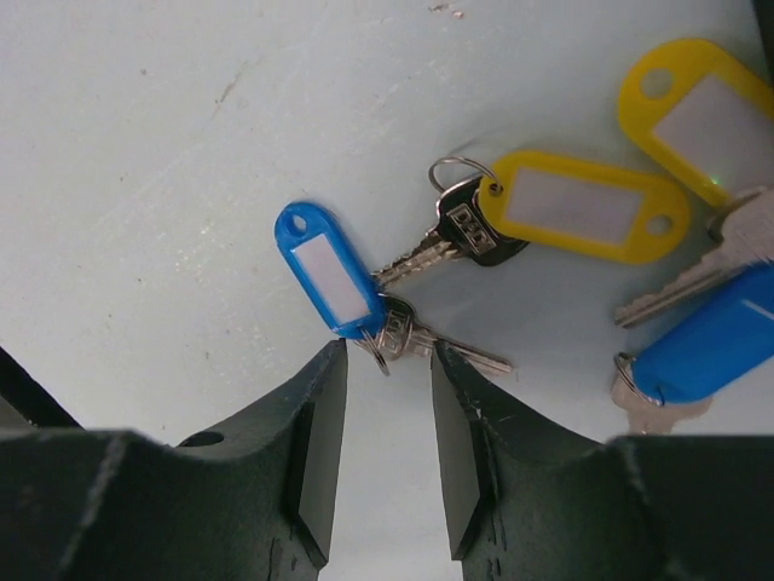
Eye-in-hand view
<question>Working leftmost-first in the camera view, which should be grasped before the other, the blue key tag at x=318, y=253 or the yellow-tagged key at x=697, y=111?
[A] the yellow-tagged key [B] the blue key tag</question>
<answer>B</answer>
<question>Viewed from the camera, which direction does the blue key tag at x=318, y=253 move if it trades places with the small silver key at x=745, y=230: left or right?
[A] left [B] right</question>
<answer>B</answer>
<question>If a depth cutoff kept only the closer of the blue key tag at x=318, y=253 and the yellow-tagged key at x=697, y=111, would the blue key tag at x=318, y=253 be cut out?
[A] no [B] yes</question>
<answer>B</answer>
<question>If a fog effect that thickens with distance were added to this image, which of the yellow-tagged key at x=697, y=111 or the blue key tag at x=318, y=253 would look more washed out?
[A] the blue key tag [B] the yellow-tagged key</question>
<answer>A</answer>
